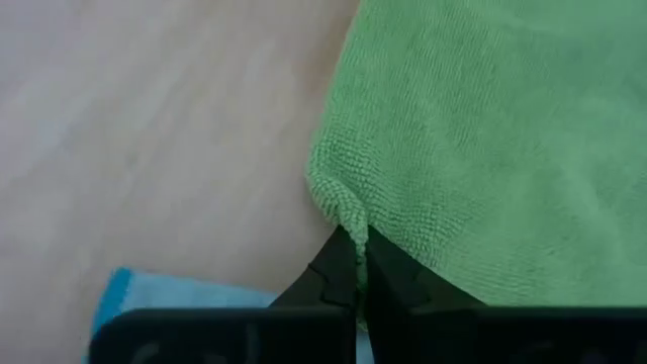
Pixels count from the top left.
the spot at <228, 65> z-depth: 13.3 cm
estimated depth of the spot at <486, 71>: 14.5 cm
the green cloth at <476, 152> depth value: 13.7 cm
distance from the green cloth at <476, 152> to the spot at <168, 236>: 12.5 cm
